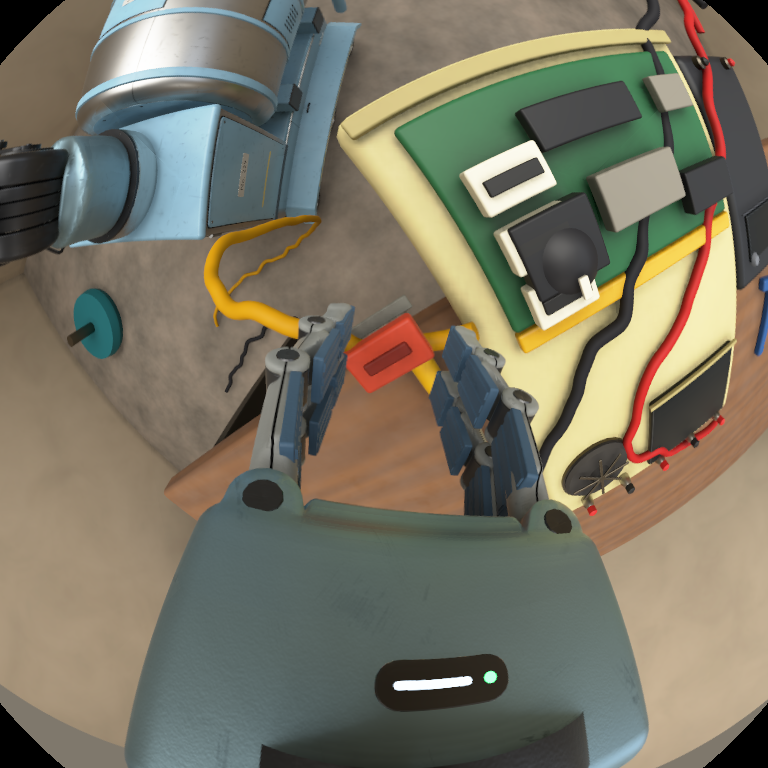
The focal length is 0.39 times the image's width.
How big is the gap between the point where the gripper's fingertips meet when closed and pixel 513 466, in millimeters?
83

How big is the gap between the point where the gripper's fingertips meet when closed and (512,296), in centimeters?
10.2

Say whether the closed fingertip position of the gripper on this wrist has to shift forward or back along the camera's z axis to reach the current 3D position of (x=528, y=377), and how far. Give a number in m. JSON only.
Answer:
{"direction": "forward", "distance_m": 0.077}

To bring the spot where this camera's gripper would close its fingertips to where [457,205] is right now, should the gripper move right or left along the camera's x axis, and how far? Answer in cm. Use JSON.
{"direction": "right", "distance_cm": 3.8}

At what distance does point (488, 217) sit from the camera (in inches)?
6.17

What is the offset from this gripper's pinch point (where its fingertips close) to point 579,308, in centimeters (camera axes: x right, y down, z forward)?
(12.2, -4.3, 1.5)

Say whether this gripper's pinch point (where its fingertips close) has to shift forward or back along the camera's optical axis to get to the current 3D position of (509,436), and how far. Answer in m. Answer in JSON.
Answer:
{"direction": "back", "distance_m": 0.061}

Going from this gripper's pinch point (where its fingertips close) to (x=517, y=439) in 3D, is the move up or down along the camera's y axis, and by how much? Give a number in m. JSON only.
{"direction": "down", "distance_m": 0.023}

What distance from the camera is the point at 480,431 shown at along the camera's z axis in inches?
5.20

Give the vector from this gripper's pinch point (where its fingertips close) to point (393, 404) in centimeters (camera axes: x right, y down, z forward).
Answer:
(0.4, 2.7, 15.5)

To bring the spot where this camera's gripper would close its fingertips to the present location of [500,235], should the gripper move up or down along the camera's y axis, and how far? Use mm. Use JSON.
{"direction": "up", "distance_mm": 77}

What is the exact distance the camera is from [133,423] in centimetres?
140.1

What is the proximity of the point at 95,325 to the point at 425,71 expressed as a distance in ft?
5.74

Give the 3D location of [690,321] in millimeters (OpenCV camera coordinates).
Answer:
(308, -63, 185)

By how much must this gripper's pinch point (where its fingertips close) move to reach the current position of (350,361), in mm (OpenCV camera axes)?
(-28, -9, 50)

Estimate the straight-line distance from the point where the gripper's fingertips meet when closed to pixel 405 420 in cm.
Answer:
17.2

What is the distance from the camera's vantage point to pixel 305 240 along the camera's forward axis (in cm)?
91.5

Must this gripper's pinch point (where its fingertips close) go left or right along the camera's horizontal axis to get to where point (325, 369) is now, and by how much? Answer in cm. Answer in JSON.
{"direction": "left", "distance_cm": 2.5}

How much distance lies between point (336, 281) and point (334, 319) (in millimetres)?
936

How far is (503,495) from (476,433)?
0.05 metres
